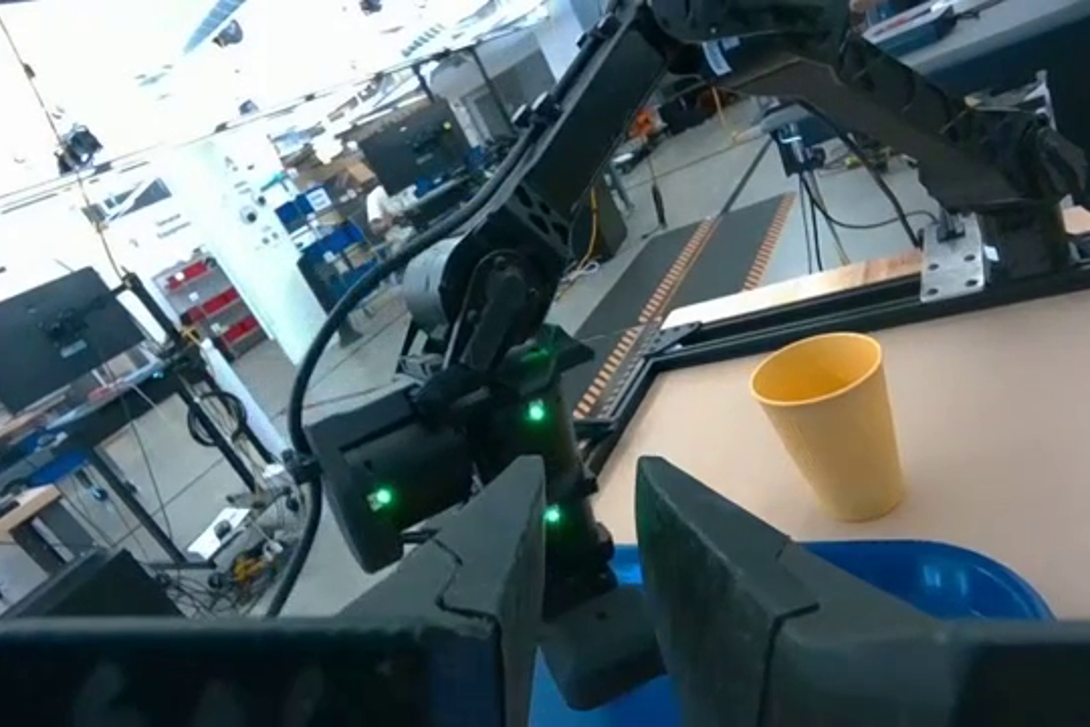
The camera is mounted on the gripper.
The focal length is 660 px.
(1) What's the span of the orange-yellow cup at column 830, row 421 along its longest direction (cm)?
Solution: 12.4 cm
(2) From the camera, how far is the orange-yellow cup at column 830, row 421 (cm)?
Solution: 39.8 cm
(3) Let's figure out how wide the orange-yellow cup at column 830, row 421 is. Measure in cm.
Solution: 6.8 cm
